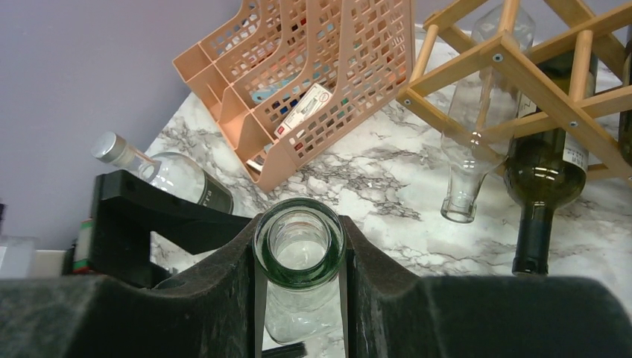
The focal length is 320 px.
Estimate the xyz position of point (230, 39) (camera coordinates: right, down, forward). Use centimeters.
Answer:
(-17.7, -28.7, 65.4)

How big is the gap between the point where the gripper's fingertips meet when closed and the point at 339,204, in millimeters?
343

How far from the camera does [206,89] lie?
61.1 cm

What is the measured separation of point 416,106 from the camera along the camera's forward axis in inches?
13.80

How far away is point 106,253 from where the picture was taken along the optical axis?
175 mm

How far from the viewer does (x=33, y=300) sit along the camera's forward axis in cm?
3.3

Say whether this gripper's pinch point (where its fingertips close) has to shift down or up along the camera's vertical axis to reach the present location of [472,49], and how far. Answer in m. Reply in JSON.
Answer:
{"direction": "up", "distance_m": 0.133}

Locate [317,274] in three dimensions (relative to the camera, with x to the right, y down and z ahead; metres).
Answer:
(0.000, 0.034, 0.119)

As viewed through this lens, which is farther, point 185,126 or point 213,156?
point 185,126

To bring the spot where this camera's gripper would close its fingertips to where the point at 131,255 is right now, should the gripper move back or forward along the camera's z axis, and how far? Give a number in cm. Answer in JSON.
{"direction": "forward", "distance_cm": 4.4}

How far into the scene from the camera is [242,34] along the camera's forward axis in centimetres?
66.5

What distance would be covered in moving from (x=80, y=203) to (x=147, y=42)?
34.3cm

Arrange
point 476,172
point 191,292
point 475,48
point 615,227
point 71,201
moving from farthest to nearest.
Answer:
1. point 71,201
2. point 615,227
3. point 476,172
4. point 475,48
5. point 191,292

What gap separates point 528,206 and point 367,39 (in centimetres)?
28.1

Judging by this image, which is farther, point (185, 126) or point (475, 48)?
point (185, 126)

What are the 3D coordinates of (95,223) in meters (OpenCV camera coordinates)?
(-0.121, 0.023, 0.175)

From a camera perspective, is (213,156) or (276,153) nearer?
(276,153)

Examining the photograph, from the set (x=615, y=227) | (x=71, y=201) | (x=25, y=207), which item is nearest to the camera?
(x=615, y=227)

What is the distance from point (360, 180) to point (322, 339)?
23.0 cm

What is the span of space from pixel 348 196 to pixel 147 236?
32.2 centimetres

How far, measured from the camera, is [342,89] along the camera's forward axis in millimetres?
465

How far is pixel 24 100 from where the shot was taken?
0.509 meters

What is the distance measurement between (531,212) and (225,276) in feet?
1.142

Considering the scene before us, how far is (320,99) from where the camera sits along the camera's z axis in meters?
0.512

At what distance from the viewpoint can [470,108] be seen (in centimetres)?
34.5

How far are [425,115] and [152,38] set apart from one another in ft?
1.881

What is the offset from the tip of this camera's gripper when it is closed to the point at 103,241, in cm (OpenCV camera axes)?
(-11.2, 1.4, 2.6)
